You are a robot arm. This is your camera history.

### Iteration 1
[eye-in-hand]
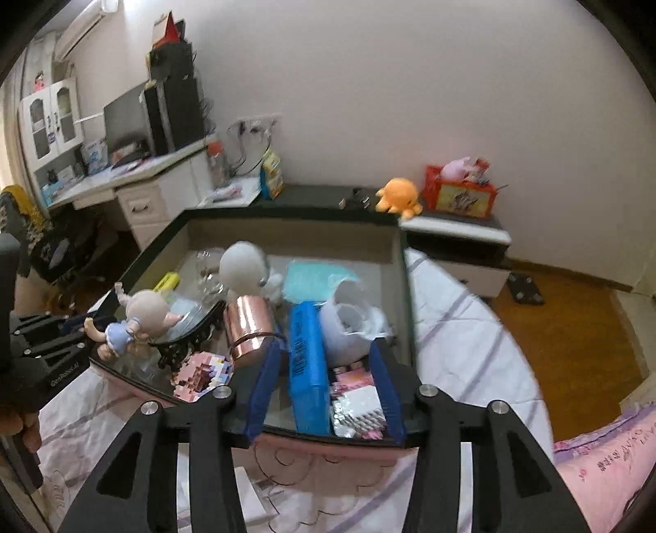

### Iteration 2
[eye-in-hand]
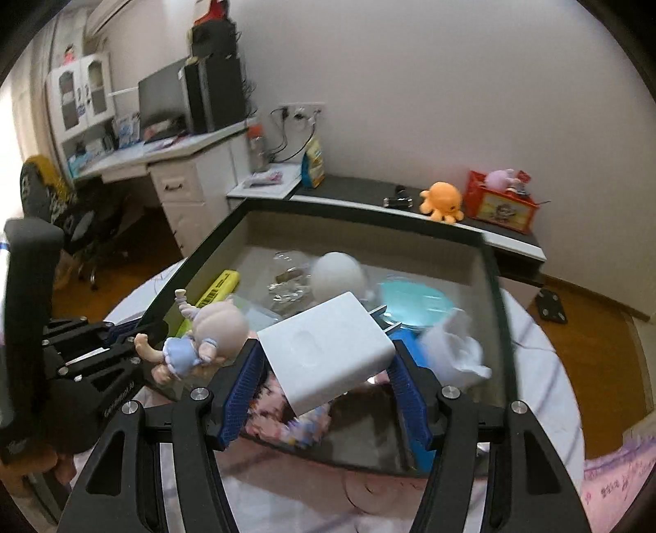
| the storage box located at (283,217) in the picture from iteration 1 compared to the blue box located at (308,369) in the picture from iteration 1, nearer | blue box |
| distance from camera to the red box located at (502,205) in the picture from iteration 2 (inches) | 33.8 |
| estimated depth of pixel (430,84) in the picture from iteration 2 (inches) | 30.9 |
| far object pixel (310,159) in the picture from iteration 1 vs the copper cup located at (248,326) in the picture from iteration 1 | pixel (310,159) in the picture from iteration 1 |
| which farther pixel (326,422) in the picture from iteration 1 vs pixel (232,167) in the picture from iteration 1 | pixel (232,167) in the picture from iteration 1 |
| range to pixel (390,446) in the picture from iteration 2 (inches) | 5.7 |
